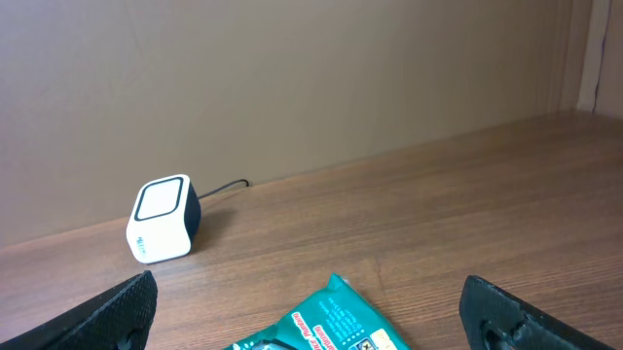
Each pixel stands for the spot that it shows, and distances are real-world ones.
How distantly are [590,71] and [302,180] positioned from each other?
573 millimetres

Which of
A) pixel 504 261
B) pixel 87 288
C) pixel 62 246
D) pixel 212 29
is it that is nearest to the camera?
pixel 504 261

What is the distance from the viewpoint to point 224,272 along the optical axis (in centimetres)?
41.3

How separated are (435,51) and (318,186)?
0.316 metres

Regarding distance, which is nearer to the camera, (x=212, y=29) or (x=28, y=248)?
(x=212, y=29)

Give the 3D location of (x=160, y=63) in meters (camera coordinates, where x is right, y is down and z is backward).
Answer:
(-0.252, -0.187, -0.533)

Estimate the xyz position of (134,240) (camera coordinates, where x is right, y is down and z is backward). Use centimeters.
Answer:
(-25.2, 9.7, -45.6)

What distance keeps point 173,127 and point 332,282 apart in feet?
1.409

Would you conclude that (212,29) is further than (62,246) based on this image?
No

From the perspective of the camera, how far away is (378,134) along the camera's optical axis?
2.014 ft

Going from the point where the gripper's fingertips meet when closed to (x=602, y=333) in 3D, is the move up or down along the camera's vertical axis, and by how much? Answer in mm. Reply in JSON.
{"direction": "down", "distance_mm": 88}

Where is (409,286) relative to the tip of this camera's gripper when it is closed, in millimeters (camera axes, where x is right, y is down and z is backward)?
(103, 80, -228)

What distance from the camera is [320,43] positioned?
536 mm

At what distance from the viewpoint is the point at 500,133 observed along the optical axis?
0.591 m

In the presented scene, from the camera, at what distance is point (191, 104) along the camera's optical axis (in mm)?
566

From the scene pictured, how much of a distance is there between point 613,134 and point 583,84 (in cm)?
14.9

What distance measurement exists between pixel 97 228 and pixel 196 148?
26.3 centimetres

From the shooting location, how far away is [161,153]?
23.65 inches

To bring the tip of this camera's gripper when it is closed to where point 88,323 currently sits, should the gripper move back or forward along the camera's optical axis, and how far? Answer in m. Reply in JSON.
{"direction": "back", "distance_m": 0.029}

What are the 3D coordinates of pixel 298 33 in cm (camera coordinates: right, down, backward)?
(-1.7, -23.6, -52.8)

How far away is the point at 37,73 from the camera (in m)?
0.527

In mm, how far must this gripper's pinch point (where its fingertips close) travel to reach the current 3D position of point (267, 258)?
339

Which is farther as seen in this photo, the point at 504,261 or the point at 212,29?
the point at 212,29

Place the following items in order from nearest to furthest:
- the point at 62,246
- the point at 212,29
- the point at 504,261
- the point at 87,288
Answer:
1. the point at 504,261
2. the point at 87,288
3. the point at 212,29
4. the point at 62,246

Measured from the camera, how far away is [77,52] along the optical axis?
51.7 centimetres

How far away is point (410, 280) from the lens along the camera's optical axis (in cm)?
33.0

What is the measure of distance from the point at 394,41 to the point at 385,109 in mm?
119
